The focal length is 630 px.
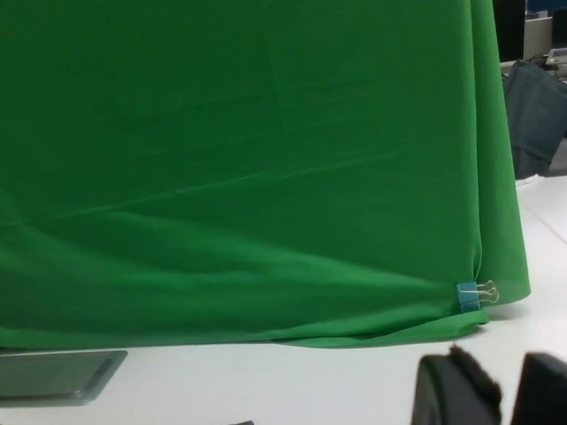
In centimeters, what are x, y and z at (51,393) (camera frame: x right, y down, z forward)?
(-23.8, 18.5, 63.6)

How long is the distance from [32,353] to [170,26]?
41.0 cm

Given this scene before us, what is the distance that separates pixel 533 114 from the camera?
122.5 centimetres

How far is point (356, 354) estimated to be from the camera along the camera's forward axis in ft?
2.174

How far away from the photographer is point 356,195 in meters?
0.663

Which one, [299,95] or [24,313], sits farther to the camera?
[24,313]

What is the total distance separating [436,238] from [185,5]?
1.138 feet

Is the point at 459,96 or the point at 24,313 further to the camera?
the point at 24,313

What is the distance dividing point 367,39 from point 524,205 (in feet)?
2.081

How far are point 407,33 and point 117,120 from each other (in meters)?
0.305

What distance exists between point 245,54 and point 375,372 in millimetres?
339

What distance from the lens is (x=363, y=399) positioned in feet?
1.889

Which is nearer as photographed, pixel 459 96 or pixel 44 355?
pixel 459 96

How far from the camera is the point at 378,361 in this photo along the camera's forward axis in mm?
645

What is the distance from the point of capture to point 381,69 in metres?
0.630

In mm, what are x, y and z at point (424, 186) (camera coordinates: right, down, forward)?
(143, -27, 657)

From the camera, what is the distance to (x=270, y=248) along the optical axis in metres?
0.686

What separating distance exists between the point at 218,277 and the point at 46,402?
0.218 metres

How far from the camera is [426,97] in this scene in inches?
24.99

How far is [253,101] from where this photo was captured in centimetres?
64.6

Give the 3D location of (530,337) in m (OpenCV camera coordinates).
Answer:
(0.253, 0.128, 0.661)
